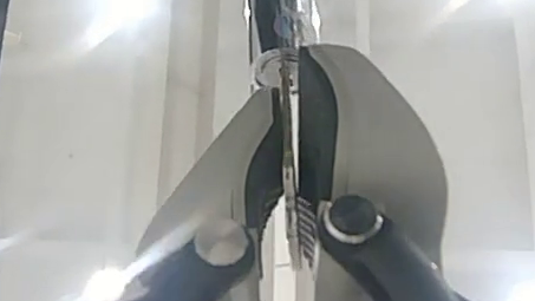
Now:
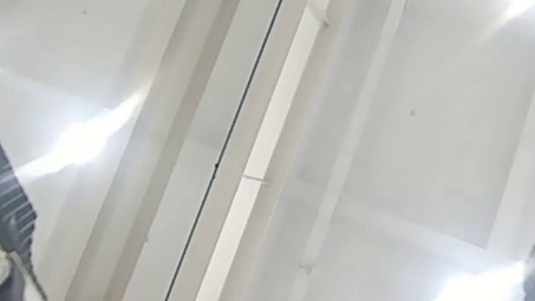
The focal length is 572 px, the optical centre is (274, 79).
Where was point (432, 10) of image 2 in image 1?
[394, 41]
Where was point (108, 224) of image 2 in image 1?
out of view
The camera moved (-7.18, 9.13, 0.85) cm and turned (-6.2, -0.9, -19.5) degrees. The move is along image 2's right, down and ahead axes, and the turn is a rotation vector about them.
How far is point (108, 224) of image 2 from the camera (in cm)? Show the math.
In image 1: out of view, so can't triangulate
Estimated depth ~ 380.5 cm
